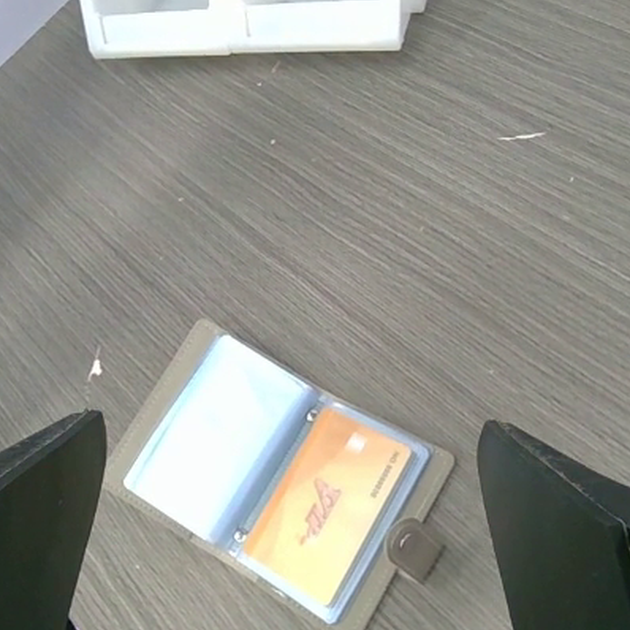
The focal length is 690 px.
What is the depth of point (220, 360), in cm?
36.8
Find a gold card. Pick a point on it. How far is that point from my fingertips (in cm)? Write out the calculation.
Where the fingertips would meet: at (284, 434), depth: about 14.9 cm
Gold card: at (342, 474), depth: about 34.2 cm
Ahead = object depth - fingertip depth = 34.2 - 14.9 = 19.3 cm
Right of the fingertips: about 2.5 cm
Down from the fingertips: about 4.2 cm
Total distance = sqrt(ahead^2 + right^2 + down^2) = sqrt(19.3^2 + 2.5^2 + 4.2^2) = 19.9 cm
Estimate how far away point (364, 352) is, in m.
0.376
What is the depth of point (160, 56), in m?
0.494
